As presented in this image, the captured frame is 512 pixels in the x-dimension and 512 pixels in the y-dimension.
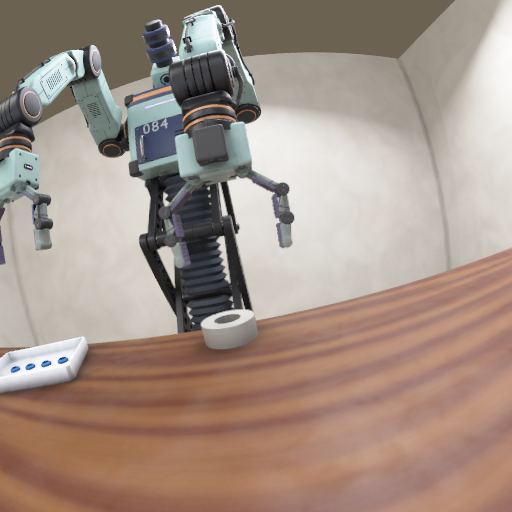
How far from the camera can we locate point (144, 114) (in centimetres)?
65.3

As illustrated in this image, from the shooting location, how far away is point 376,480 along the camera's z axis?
8.3 cm

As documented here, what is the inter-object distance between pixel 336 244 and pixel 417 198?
3.284 feet

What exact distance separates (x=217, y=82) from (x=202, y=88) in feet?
0.06

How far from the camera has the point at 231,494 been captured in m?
0.09

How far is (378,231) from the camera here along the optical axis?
7.095ft

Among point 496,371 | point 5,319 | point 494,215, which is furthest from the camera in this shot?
point 5,319

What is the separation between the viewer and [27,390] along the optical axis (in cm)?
19.5

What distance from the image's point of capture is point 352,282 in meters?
2.19

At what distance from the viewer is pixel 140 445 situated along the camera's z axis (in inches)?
5.23

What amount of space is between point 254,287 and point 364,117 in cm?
188.4

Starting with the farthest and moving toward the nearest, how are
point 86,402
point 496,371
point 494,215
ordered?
point 494,215
point 86,402
point 496,371

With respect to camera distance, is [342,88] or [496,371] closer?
[496,371]

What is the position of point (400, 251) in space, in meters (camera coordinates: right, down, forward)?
(1.361, -0.042, 2.190)

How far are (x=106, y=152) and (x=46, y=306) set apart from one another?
233.5cm

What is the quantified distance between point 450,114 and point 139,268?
3.16m

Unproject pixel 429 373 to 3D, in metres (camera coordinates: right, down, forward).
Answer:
(0.131, 0.088, 0.151)

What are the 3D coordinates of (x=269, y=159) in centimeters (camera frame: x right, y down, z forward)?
(11.3, -80.5, 206.5)

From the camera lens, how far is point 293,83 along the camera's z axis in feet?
6.60

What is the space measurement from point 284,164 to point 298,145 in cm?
21.9

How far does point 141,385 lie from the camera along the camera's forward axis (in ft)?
0.72

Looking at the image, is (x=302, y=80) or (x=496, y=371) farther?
(x=302, y=80)

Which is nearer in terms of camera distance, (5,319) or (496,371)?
(496,371)
